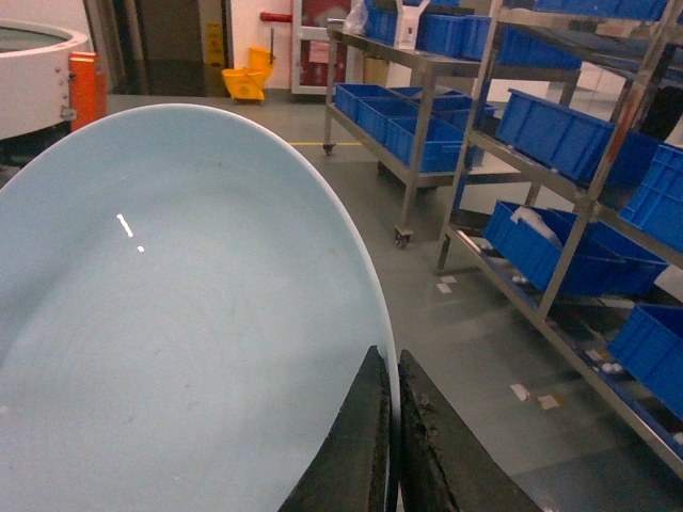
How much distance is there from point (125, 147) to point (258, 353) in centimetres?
8.0

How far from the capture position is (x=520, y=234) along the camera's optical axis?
1639 mm

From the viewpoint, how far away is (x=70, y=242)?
0.148m

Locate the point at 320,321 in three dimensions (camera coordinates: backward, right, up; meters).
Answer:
(-0.114, -0.007, -0.015)

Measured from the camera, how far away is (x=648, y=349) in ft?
3.875

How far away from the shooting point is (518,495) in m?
0.061

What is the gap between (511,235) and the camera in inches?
66.34

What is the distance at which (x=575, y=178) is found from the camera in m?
1.282

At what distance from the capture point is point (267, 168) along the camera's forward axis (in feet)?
0.397

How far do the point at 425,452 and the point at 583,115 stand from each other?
1.444 metres

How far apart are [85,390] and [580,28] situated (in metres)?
1.393

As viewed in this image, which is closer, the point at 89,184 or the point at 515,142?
the point at 89,184

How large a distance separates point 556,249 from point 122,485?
1571 millimetres

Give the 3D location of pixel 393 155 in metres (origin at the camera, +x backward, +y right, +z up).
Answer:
(-2.314, 0.245, 0.599)

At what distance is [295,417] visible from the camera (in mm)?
110

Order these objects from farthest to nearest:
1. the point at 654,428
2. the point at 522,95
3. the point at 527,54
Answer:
the point at 527,54
the point at 522,95
the point at 654,428

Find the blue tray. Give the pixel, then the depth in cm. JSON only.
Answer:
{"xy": [419, 146], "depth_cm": 197.9}
